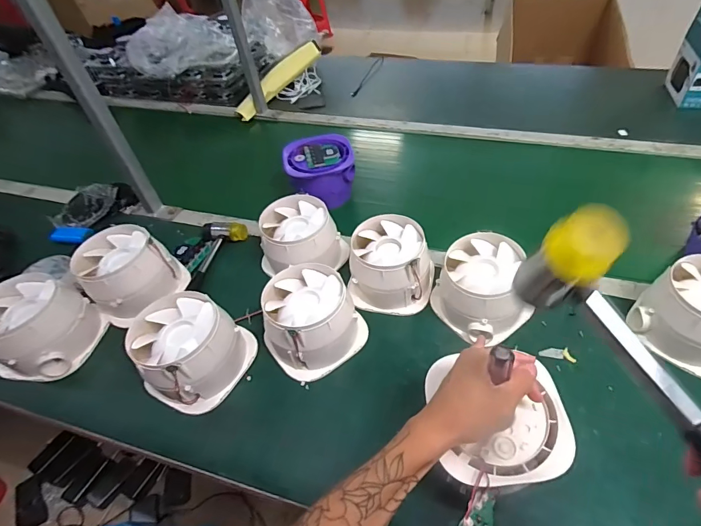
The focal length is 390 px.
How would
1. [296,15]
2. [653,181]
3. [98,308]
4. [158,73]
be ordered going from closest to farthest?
[98,308] < [653,181] < [158,73] < [296,15]

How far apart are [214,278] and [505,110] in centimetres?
101.0

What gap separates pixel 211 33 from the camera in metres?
1.150

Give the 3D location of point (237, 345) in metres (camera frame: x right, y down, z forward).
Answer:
(-0.158, 0.118, 0.579)

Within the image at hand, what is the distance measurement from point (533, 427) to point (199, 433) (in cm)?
41.1

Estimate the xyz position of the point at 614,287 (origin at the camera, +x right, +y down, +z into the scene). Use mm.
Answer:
(421, 40, 585)

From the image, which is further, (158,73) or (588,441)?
(158,73)

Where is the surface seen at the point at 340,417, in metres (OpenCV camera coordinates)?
(-0.010, 0.203, 0.518)

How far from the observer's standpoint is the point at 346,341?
576 mm

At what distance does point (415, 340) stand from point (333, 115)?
0.684 meters

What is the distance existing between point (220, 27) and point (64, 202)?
688mm

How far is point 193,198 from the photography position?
116.6cm

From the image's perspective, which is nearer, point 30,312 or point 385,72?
point 30,312

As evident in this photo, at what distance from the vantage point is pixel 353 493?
350 mm

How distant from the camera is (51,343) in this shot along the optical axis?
59.8 cm

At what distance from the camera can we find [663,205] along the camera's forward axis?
0.956m

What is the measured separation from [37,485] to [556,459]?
143.4 cm

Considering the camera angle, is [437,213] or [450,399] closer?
[450,399]

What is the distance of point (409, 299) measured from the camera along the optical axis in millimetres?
602

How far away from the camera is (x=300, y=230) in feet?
2.134

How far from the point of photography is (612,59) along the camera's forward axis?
1.313 m

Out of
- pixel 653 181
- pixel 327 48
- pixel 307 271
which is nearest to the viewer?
pixel 307 271

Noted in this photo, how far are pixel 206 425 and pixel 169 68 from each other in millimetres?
909
